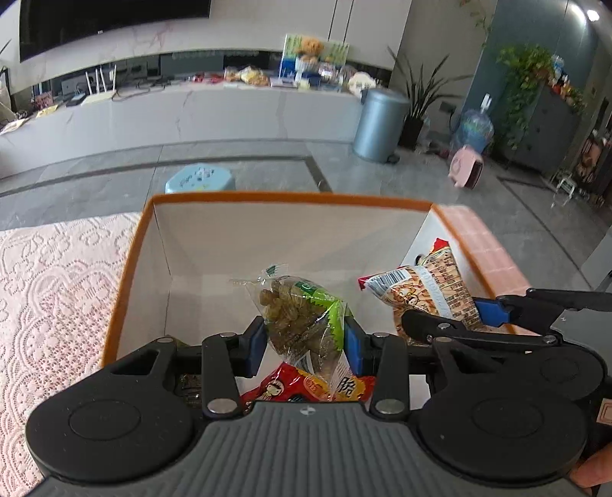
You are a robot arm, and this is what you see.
[request] Could you check which is nearer to the camera, the long white counter at 191,111 or the spot at pixel 240,364?
[reply] spot at pixel 240,364
[request] Depth reading at the grey bin at 379,124 in metres? Leave out the unit.
[reply] 1.373
[request] Estimate the camera's range to the blue stool at 199,179. I need it in metres. Leave out the unit.
[reply] 0.893
[request] Estimate how far from the lens the green raisin bag at 302,317 is. I need it in metres. Leave out the unit.
[reply] 0.143
